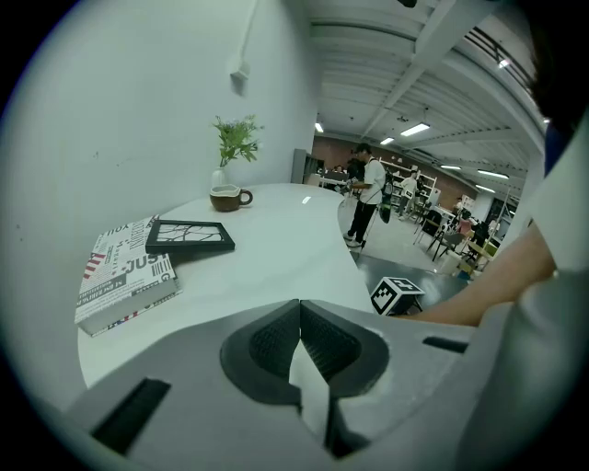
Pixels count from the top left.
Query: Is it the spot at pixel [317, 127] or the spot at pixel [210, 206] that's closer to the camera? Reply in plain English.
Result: From the camera's viewpoint, the closer of the spot at pixel [317, 127] and the spot at pixel [210, 206] is the spot at pixel [210, 206].
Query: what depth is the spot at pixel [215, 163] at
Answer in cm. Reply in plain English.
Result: The distance between the lens and the spot at pixel [215, 163] is 50.4 centimeters.
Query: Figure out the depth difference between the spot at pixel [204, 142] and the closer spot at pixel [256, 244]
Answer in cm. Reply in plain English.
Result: From the viewpoint, the spot at pixel [204, 142] is farther than the spot at pixel [256, 244] by approximately 12.1 centimeters.
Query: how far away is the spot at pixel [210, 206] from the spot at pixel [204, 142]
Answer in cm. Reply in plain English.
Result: Taking depth into account, the spot at pixel [204, 142] and the spot at pixel [210, 206] are 25.8 centimeters apart.
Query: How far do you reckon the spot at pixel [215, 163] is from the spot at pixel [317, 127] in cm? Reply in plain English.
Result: The distance from the spot at pixel [215, 163] to the spot at pixel [317, 127] is 517.3 centimeters.
